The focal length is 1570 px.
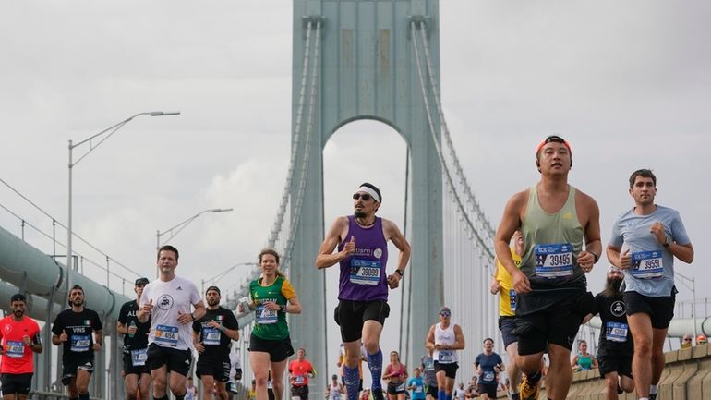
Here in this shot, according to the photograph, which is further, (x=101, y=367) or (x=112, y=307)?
(x=112, y=307)

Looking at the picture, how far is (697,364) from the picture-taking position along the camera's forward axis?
14.3 meters

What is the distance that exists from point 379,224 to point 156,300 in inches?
108

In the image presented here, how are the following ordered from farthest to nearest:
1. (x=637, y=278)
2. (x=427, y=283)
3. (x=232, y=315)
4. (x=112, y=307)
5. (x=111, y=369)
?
(x=427, y=283)
(x=112, y=307)
(x=111, y=369)
(x=232, y=315)
(x=637, y=278)

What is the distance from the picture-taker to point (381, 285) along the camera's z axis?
44.1 ft

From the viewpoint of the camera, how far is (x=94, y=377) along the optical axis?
29500 mm

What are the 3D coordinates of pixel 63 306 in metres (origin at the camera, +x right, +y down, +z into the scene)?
(-5.99, 2.18, 32.25)

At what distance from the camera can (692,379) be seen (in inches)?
544

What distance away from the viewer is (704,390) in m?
13.2

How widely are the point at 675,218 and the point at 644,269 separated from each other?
49cm

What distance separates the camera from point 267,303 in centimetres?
1584

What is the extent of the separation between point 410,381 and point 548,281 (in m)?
22.9

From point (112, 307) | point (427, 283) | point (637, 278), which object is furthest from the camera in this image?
point (427, 283)

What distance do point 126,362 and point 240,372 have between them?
47.4ft

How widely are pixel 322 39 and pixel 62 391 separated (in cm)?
4310

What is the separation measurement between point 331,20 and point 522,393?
59.3m

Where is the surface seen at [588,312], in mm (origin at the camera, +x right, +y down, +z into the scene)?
(1480, 715, 9984)

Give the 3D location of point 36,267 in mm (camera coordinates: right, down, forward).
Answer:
(-5675, 1199, 27984)

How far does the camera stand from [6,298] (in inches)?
1282

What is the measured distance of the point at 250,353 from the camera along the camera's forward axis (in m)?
16.0

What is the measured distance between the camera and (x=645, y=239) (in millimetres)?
12055

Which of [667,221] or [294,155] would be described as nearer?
[667,221]

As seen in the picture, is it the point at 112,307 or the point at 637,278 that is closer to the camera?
the point at 637,278
